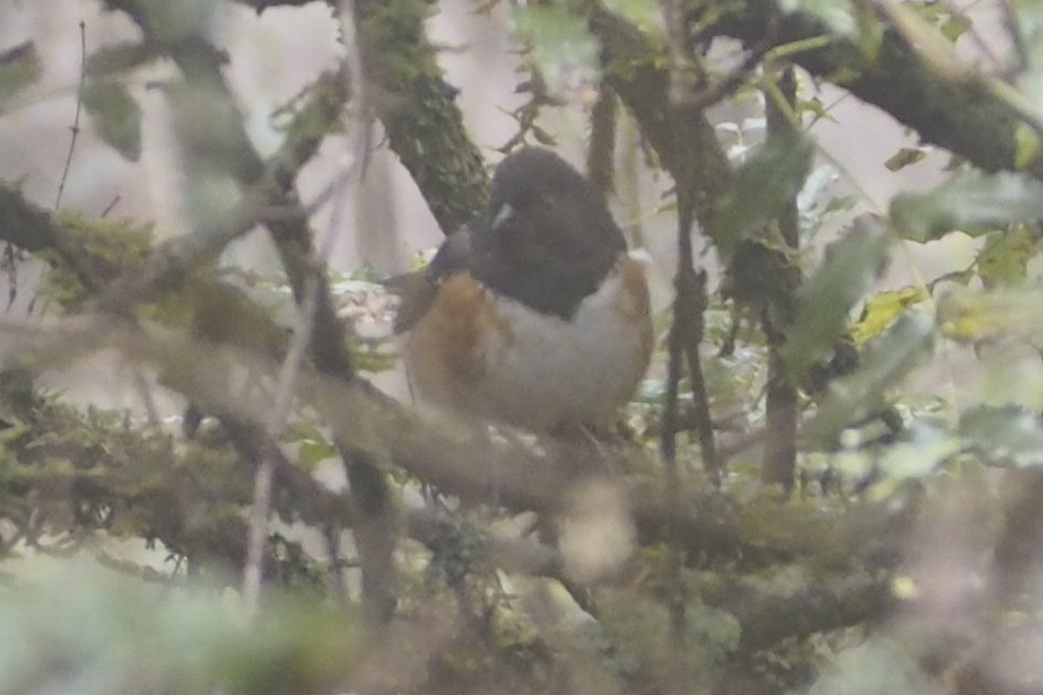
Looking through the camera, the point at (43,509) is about 64.2 cm away.
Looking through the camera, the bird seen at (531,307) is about 84.3 cm away.
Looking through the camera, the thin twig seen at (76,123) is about 66.9 cm away.
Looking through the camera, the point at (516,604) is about 66.4 cm away.
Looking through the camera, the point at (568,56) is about 51.0 cm away.
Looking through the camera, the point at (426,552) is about 66.5 cm away.
